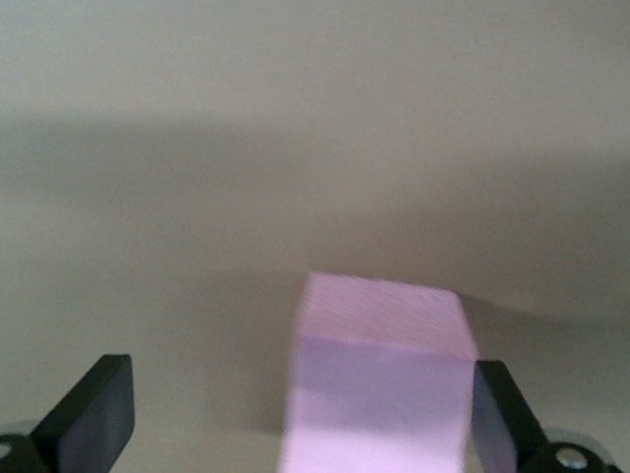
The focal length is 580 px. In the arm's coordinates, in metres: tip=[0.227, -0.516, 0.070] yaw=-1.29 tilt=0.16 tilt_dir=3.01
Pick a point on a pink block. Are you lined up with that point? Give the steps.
Pink block: at (384, 358)
Where the gripper would land: (313, 344)
Offset right in the image ≈ 0.022 m
Offset up in the image ≈ -0.005 m
Image right, in the arm's axes = (cos(yaw), sin(yaw)) = (cos(-1.29), sin(-1.29)) = (0.277, -0.961)
Image up, in the arm's axes = (-sin(yaw), cos(yaw)) = (0.961, 0.277)
Move = offset right * image right + offset up * image up = 0.022 * (0.277, -0.961) + (-0.005) * (0.961, 0.277) = (0.001, -0.023) m
New position = tip + move = (0.227, -0.516) + (0.001, -0.023) = (0.228, -0.539) m
Length of the move = sqrt(0.001^2 + (-0.023)^2) = 0.023 m
Lined up (within 0.02 m)? 0.023 >= 0.02, so no
